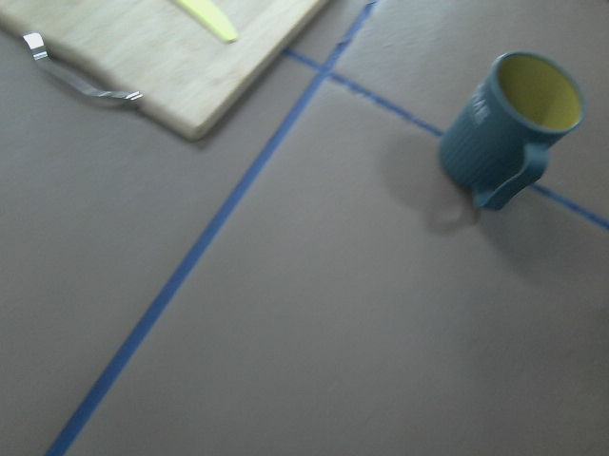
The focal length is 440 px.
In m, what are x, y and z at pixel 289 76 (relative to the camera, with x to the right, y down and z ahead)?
(-0.015, -0.150, 0.429)

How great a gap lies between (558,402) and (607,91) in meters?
0.374

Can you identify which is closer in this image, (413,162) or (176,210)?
(176,210)

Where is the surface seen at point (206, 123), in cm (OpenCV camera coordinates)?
(-8.5, -9.3, 38.2)

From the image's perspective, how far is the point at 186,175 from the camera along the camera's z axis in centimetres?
36.1

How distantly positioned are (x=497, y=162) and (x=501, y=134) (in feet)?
0.094

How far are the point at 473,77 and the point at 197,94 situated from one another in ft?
0.976

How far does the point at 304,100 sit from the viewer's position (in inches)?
16.51

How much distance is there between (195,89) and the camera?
391mm

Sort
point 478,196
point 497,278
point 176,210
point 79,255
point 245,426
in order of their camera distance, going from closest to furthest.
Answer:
point 245,426, point 79,255, point 176,210, point 497,278, point 478,196

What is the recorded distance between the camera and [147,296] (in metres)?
0.315

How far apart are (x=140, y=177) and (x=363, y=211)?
185mm

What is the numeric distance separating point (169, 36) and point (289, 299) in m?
0.268

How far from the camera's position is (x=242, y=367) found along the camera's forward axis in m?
0.308

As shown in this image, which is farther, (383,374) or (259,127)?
(259,127)

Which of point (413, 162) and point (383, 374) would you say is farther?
point (413, 162)

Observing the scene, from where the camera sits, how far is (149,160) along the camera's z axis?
35.9 centimetres

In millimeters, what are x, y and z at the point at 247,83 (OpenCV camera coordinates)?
(-53, -137, 411)

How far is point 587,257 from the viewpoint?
411mm

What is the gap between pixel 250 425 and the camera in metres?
0.294

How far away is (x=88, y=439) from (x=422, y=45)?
1.572 feet

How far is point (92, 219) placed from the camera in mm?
328

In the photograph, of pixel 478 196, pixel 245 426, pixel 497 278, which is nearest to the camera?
pixel 245 426
